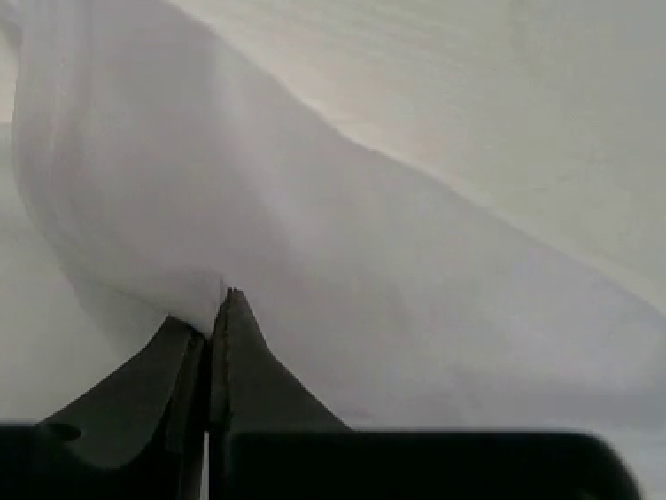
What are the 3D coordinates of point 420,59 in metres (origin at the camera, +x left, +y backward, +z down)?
(-0.025, -0.206, -0.056)

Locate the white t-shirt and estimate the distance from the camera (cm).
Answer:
(123, 96), 19.0 cm

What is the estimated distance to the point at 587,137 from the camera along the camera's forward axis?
21.6cm

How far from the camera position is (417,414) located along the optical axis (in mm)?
204

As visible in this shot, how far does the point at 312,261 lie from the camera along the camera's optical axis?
199mm

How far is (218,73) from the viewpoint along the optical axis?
0.195 meters

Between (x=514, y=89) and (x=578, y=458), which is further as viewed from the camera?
(x=514, y=89)

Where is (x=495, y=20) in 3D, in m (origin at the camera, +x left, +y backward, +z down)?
(-0.047, -0.210, -0.068)

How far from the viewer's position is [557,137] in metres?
0.214

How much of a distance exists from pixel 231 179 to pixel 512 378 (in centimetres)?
9.9

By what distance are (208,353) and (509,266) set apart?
0.127m

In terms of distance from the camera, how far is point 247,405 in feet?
0.278

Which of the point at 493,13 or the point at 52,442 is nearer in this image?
the point at 52,442

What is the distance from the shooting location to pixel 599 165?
21.7 centimetres

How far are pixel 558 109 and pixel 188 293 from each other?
12.2cm

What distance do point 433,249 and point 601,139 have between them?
0.200ft

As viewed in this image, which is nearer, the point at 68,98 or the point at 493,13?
the point at 68,98

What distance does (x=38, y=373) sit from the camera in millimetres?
190
